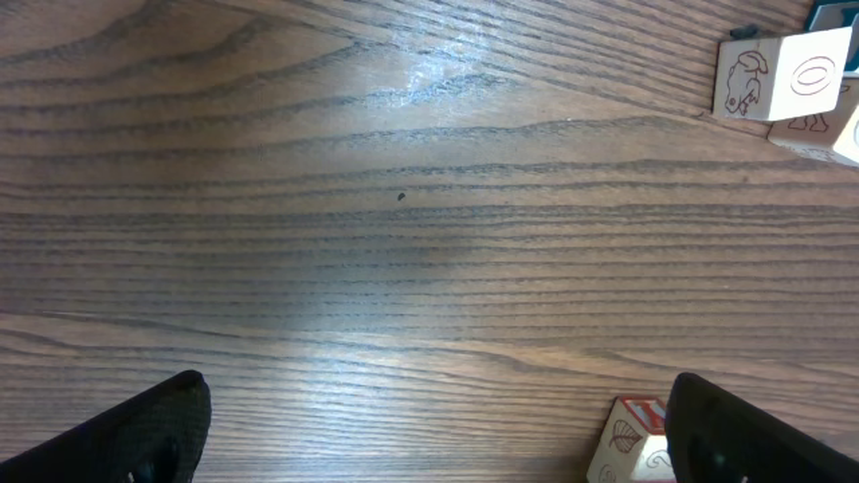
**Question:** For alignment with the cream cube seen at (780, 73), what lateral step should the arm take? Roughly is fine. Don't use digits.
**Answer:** Right thirteen centimetres

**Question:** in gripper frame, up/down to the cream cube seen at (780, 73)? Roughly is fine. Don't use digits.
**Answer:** Up six centimetres

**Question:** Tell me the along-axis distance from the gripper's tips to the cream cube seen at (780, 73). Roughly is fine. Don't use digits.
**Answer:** Ten centimetres

